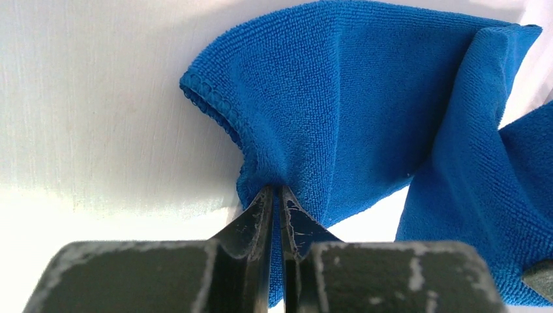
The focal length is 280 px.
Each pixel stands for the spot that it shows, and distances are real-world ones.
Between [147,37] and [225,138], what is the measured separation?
0.051 metres

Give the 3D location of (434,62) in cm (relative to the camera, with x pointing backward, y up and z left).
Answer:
(-19.2, 6.5, -10.7)

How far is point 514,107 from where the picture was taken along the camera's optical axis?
16.27 inches

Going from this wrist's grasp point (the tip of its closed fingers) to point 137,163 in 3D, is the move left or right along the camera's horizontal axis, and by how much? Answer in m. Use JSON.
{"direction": "left", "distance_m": 0.052}

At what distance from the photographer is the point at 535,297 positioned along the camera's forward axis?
0.104m

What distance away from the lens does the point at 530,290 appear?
105 millimetres

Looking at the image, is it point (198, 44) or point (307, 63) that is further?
point (307, 63)

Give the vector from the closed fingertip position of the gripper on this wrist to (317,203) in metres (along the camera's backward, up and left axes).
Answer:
(-0.005, -0.008, -0.023)

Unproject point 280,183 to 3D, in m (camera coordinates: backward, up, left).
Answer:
(-0.135, -0.013, 0.000)

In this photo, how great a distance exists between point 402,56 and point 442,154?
67 millimetres

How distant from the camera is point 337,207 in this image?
0.641 feet

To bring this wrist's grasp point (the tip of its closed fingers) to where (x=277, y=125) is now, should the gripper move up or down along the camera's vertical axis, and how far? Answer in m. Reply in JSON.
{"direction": "up", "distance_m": 0.032}

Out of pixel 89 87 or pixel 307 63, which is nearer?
pixel 89 87

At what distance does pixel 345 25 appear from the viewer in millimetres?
129

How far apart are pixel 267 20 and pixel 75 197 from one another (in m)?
0.096

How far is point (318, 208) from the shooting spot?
156mm

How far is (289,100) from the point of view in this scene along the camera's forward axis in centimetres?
12.6

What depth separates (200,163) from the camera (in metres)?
0.122

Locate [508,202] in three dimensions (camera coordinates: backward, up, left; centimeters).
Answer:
(-12.0, -2.0, -9.9)

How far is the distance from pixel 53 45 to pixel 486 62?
0.239m

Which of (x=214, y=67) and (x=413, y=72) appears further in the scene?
(x=413, y=72)

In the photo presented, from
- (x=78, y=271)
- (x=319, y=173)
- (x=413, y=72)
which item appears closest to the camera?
(x=78, y=271)

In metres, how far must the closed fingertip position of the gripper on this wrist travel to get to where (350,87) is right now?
0.068

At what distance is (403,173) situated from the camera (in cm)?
22.2

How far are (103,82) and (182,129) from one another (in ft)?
0.104

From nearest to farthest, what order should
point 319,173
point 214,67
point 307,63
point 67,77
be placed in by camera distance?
point 67,77 → point 214,67 → point 307,63 → point 319,173
